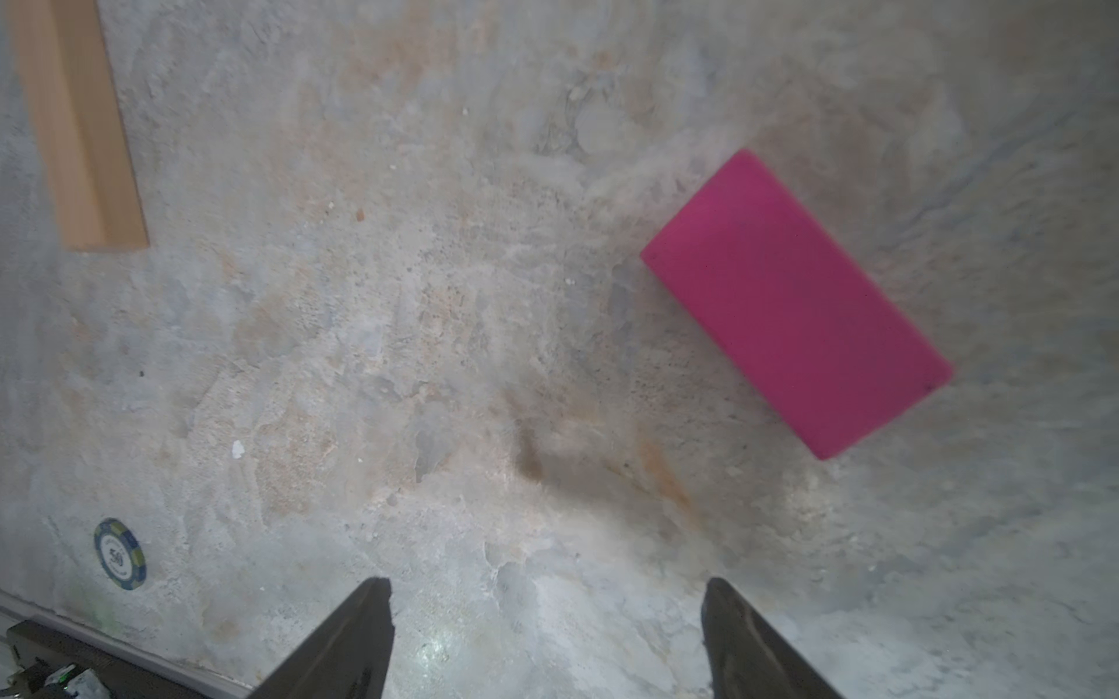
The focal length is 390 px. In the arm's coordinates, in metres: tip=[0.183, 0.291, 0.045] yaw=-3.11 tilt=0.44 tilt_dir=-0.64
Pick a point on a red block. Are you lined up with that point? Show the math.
Red block: pixel (798, 316)
Spot straight below the gripper: (581, 518)
Offset right in the image ≈ 0.050 m
Offset up in the image ≈ 0.062 m
Image right, in the arm's axes = (cos(yaw), sin(yaw)) = (cos(-3.11), sin(-3.11)) = (-1.000, -0.032)
Image up, in the arm's axes = (-sin(yaw), cos(yaw)) = (0.032, -1.000)
Move = offset right · image right + offset up · image up = 0.050 · (-1.000, -0.032) + 0.062 · (0.032, -1.000) = (-0.048, -0.064) m
Goal = tip + move = (0.183, 0.291) + (-0.048, -0.064) = (0.135, 0.227) m
Length of the move = √((-0.048)² + (-0.064)²) = 0.080 m
Lined up (within 0.02 m)? 0.080 ≥ 0.02, so no
